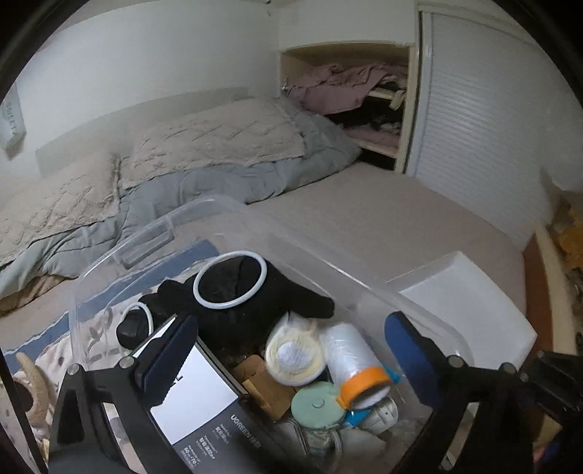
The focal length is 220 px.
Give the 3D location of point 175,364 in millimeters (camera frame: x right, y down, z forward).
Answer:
(-50, 50, 80)

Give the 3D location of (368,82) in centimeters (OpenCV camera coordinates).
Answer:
(35.9, -75.5, 75.5)

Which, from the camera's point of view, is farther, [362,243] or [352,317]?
[362,243]

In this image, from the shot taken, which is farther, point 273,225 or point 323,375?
point 273,225

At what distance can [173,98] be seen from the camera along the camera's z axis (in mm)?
771

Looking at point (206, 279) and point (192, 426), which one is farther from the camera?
point (206, 279)

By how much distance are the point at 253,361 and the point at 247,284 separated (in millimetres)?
83

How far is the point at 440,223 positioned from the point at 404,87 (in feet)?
1.970

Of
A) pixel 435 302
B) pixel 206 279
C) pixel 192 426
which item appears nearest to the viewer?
pixel 192 426

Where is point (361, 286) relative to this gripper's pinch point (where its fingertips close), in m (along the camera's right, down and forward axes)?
(0.060, -0.005, 0.048)

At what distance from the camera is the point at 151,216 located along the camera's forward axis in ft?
1.830

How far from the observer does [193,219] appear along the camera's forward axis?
29.5 centimetres

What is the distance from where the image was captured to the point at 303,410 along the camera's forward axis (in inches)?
6.11

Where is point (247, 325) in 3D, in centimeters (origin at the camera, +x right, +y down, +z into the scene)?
(-3.8, 6.9, 19.5)

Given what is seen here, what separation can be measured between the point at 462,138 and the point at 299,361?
2.973 feet

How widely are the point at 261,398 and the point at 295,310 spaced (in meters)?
0.090

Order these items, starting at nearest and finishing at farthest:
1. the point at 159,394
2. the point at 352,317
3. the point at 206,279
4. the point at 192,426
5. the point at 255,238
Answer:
the point at 159,394
the point at 192,426
the point at 352,317
the point at 206,279
the point at 255,238

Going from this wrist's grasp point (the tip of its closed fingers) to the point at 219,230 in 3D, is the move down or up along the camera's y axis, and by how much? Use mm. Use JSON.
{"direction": "up", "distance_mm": 64}

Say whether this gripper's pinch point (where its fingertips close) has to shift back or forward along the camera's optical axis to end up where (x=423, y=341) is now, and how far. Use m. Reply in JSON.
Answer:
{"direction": "back", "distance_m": 0.054}

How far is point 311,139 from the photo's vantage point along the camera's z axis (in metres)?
0.816

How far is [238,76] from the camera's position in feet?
2.999

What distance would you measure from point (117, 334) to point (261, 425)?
213 millimetres

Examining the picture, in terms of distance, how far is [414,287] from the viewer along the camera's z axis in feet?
1.416

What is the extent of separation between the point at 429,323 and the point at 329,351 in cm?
8.7

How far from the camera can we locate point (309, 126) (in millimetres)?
826

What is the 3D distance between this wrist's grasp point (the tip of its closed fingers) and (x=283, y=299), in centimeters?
8.1

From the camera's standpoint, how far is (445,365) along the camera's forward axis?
0.061 m
